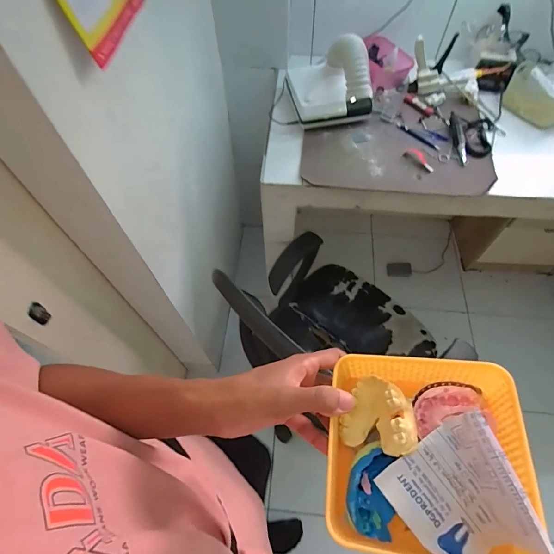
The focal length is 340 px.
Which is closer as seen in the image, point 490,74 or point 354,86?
point 354,86

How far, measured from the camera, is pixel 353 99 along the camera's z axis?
81.1cm

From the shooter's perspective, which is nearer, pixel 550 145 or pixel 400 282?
pixel 550 145

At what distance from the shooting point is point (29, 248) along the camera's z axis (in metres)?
0.530

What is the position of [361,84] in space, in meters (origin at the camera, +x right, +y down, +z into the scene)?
(0.193, -0.436, 0.773)

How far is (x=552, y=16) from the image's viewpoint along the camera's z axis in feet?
3.136

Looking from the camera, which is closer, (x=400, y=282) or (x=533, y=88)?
(x=533, y=88)

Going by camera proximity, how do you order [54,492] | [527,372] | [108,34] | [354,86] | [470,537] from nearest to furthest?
1. [54,492]
2. [470,537]
3. [108,34]
4. [354,86]
5. [527,372]

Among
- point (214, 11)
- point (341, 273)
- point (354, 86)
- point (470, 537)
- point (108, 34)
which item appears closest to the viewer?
point (470, 537)

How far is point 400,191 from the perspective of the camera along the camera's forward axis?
81.6cm

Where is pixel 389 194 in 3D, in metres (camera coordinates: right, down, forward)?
(0.273, -0.200, 0.830)

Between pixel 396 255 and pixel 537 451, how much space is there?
92.4 cm

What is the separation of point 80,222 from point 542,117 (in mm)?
1166

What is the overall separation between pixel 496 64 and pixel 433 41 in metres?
0.213

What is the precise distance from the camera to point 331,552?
105.9 centimetres

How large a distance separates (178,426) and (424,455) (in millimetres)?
203

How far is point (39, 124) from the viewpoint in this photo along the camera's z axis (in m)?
0.414

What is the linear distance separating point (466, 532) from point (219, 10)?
1.134m

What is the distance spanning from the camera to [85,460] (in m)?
0.238

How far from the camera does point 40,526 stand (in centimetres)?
17.6

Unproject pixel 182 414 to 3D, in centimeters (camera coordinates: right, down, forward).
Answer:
(-7.9, 11.6, 28.7)

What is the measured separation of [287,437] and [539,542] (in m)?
1.123

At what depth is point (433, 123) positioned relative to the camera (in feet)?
3.054
